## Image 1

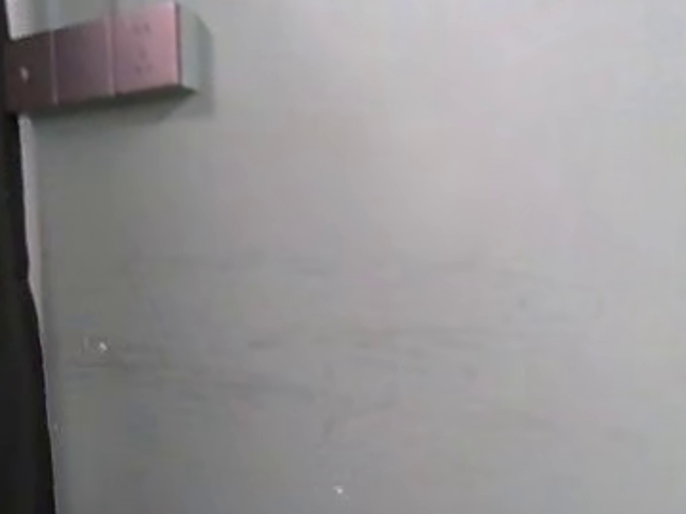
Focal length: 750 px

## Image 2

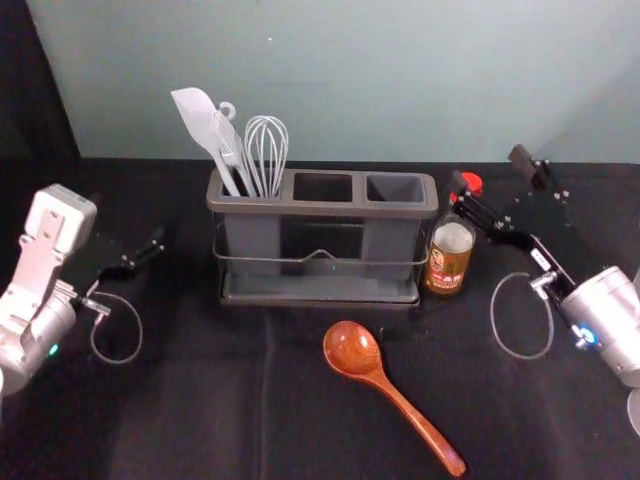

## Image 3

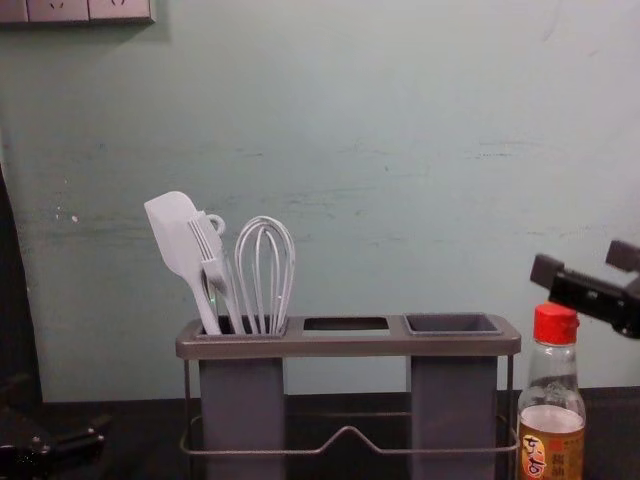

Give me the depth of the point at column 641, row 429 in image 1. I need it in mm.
679

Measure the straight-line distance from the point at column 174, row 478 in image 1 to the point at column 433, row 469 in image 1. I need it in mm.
322

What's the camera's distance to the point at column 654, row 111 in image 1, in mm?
675

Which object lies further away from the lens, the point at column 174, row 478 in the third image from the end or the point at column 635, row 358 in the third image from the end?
point at column 174, row 478 in the third image from the end

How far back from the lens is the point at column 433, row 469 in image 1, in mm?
751

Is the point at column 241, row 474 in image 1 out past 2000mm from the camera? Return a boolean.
False

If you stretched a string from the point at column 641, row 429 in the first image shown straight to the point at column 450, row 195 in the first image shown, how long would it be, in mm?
269

